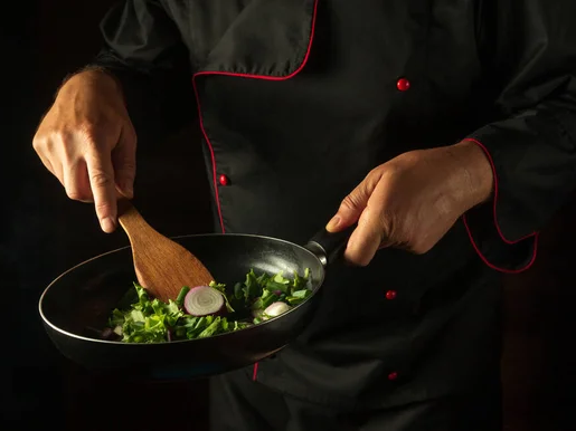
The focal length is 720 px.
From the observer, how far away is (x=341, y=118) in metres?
0.91

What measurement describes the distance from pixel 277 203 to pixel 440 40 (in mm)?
295

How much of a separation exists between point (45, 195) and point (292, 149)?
1.69 ft

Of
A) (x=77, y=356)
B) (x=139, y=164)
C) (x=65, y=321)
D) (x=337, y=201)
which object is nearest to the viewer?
(x=77, y=356)

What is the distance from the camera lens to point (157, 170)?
1.42 m

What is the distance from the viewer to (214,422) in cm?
113

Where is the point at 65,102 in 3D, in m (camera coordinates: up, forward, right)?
(0.14, 0.88, -0.27)

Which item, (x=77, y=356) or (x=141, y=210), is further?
(x=141, y=210)

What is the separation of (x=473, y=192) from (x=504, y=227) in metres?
0.08

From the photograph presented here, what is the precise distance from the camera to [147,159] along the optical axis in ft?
4.64

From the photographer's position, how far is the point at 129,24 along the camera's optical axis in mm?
1046

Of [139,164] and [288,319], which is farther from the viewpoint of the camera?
[139,164]

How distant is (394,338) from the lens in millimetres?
953

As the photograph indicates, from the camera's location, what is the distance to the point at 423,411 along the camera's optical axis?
0.98m

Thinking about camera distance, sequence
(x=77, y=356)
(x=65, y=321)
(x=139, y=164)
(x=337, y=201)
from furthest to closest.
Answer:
(x=139, y=164)
(x=337, y=201)
(x=65, y=321)
(x=77, y=356)

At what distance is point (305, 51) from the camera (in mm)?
889

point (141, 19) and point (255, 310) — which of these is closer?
point (255, 310)

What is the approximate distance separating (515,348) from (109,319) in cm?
86

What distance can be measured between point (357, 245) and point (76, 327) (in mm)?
322

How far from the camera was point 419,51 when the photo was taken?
87 centimetres

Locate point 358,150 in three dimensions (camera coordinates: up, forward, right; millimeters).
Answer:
(83, 911, 89)

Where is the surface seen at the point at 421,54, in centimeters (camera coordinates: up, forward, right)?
(20, 87, 16)

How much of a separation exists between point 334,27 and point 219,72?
164 mm
